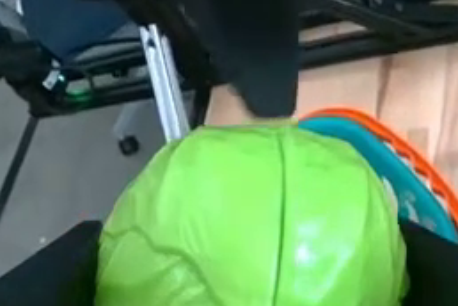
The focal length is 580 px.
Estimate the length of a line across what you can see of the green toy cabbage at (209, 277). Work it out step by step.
Physical size ≈ 4.9 cm
Endpoints: (97, 285), (405, 264)
Apparent size = √((405 - 97)² + (285 - 264)²) = 309 px
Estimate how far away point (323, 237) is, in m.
0.084
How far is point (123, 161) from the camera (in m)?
2.036
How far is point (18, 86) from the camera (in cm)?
73.6
